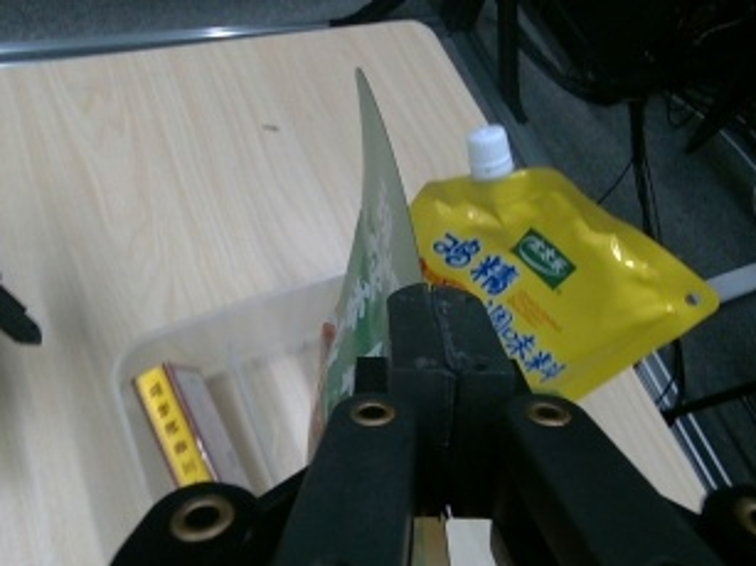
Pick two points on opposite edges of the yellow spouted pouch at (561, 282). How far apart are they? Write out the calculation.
Physical size ≈ 13.6 cm
Edge pixels: (448, 179), (641, 355)
Apparent size = √((641 - 448)² + (355 - 179)²) = 261 px
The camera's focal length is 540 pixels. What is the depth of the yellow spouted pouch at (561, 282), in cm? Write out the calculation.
Depth = focal length × physical size / apparent size = 540 × 13.6 / 261 = 28.1 cm
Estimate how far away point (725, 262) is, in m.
1.445
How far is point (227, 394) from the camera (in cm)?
37.8
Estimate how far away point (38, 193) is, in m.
0.406
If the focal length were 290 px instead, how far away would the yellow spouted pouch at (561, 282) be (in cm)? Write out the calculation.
Depth = focal length × physical size / apparent size = 290 × 13.6 / 261 = 15.1 cm
